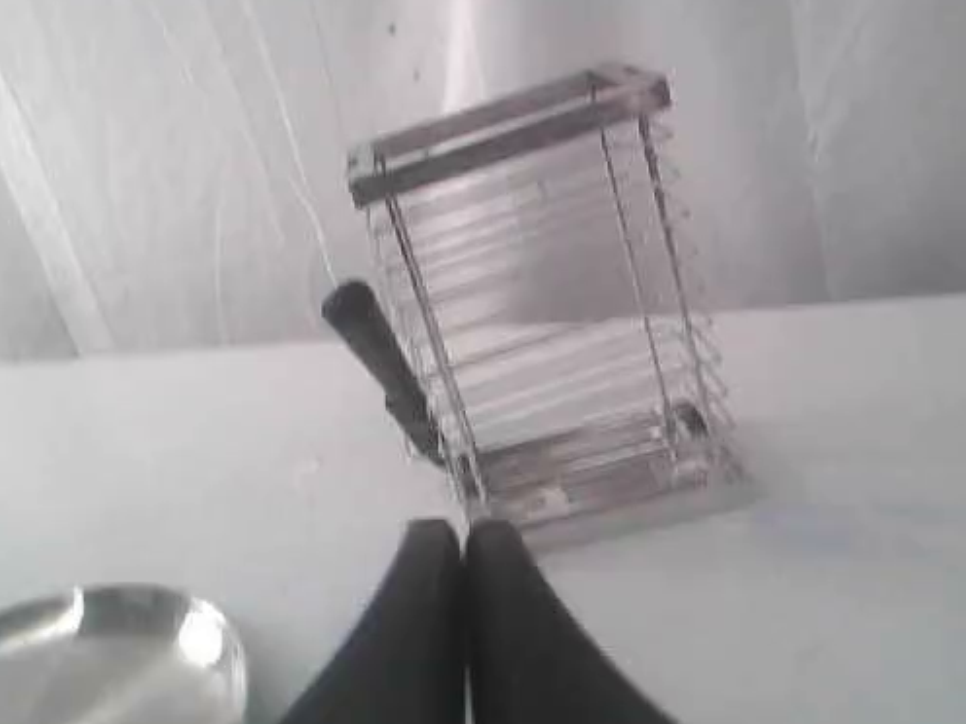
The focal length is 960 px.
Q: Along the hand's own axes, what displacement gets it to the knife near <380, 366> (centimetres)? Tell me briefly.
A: Go 2.8 centimetres left, 10.7 centimetres down and 34.3 centimetres forward.
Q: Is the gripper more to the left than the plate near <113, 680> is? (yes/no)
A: No.
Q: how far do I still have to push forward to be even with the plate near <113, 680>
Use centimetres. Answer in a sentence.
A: Projected onto the approach axis, the distance from the fingertips to the plate near <113, 680> comes to 29.1 centimetres.
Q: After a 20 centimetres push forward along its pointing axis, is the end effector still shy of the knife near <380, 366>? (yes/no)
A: Yes.
